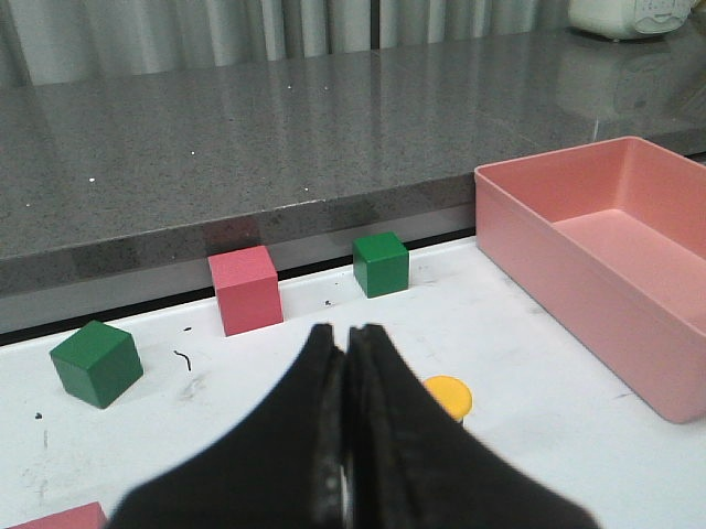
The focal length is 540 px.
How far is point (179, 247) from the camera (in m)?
0.554
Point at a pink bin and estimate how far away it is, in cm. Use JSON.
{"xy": [597, 225], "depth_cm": 69.1}
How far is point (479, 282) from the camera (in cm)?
59.8
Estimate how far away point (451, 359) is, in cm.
50.3
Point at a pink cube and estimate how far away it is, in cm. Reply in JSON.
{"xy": [244, 274], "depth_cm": 52.7}
